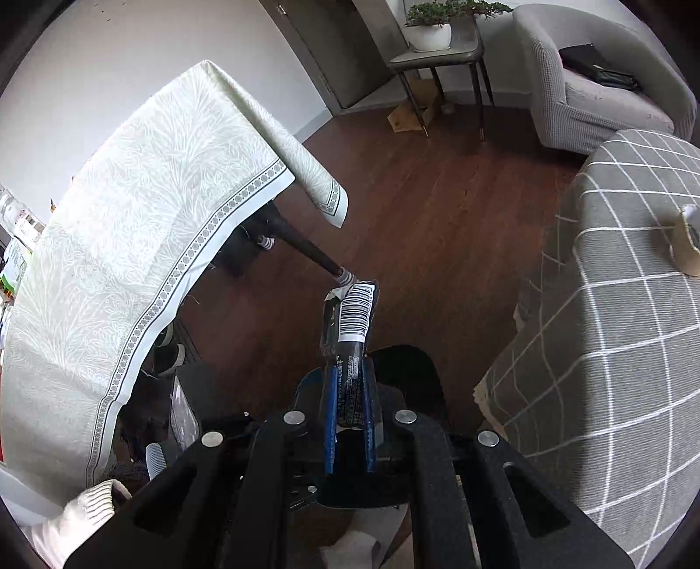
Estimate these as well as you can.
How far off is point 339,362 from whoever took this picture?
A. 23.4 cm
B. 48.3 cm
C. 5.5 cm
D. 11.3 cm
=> D.
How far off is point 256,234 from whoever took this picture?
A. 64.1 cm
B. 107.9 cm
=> B.
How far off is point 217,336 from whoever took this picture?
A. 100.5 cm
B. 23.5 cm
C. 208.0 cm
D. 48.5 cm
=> A.
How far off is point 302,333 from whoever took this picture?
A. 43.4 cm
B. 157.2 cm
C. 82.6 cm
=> C.
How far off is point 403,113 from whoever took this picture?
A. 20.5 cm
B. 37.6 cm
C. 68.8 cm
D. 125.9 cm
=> D.
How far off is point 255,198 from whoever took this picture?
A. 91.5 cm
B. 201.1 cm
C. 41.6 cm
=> C.
